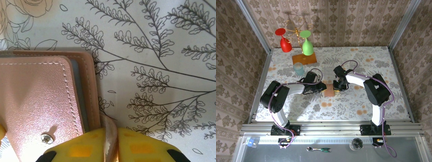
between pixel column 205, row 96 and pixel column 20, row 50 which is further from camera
The farther one is pixel column 20, row 50.
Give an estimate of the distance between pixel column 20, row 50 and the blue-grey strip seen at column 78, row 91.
It comes to 4.9 cm.
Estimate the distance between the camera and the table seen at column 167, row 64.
6.7 cm from the camera.
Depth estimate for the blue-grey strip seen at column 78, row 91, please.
About 7.8 cm.
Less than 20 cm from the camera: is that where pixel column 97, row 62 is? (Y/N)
Y
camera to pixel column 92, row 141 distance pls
The depth is 7.3 cm.
